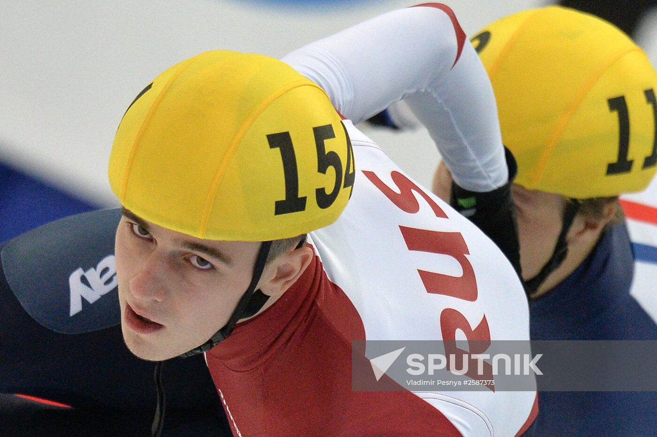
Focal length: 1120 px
Could you tell me whether the yellow helmet cover at 233,151 would fit into a gap 10 cm wide? Return a boolean.
=> false
Say the depth of the yellow helmet cover at 233,151. Use a full sentence.
=> The estimated depth of the yellow helmet cover at 233,151 from the camera is 119.6 cm.
